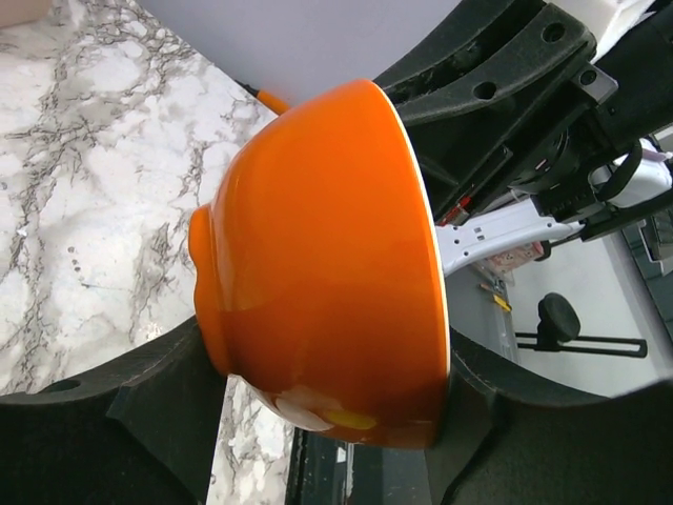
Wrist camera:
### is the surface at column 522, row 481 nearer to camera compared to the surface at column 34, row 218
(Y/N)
Y

